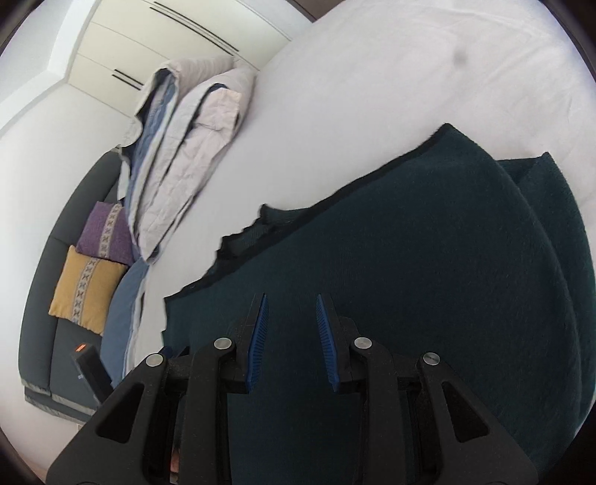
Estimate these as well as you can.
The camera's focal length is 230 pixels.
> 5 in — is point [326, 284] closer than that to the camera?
no
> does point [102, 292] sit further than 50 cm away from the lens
yes
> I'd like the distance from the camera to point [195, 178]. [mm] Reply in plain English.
Point [195, 178] appears at a camera distance of 569 mm.
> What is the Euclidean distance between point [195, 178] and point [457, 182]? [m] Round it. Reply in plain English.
The estimated distance from point [457, 182] to point [195, 178] is 0.60 m.
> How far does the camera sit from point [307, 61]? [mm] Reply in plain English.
The estimated depth of point [307, 61] from the camera is 470 mm.
